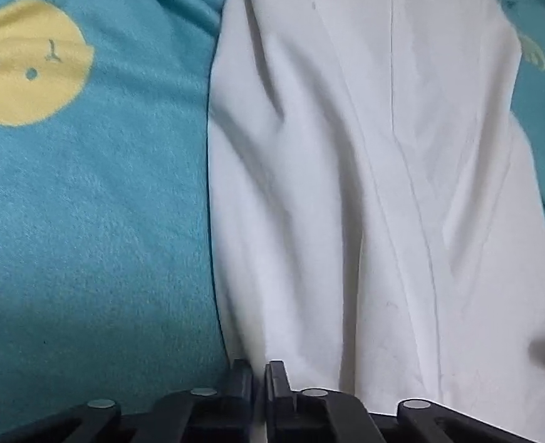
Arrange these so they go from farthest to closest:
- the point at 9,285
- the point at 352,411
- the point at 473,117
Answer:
the point at 473,117
the point at 9,285
the point at 352,411

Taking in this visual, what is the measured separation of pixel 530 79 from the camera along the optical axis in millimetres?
453

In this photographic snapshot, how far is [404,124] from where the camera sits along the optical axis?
241 mm

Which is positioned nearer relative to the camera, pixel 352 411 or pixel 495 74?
pixel 352 411

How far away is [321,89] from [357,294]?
0.083 meters

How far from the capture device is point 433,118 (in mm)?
253

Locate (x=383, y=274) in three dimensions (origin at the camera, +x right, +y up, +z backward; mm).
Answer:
(39, -18, -162)

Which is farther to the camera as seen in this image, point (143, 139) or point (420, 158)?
point (420, 158)

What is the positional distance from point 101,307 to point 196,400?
0.080m

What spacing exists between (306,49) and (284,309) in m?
0.111

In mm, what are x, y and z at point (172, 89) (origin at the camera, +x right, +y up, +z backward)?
(-45, 61, -205)

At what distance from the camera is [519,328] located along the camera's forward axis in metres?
0.243

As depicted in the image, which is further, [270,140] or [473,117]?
[473,117]

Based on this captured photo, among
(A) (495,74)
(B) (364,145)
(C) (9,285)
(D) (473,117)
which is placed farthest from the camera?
(A) (495,74)

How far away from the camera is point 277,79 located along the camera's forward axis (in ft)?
0.619

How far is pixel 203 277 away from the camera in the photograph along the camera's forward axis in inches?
7.37

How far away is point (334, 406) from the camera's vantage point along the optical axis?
0.098 m

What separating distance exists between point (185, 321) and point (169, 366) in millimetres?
19

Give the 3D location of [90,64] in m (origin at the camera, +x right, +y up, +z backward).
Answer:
(-0.080, 0.072, -0.191)

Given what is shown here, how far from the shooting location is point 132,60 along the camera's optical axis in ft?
0.656

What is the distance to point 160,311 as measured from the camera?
17.5 cm

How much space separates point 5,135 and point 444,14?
0.286 meters
